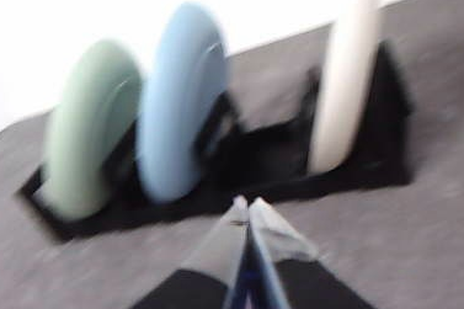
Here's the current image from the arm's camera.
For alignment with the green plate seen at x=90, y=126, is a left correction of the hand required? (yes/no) Yes.
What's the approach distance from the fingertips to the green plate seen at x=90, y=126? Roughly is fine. Roughly 0.37 metres.
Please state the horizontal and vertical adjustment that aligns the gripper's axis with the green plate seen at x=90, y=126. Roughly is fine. 0.15 metres to the left / 0.13 metres down.
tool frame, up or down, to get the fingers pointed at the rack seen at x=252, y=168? Down.
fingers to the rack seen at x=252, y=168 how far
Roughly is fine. Roughly 0.43 metres.
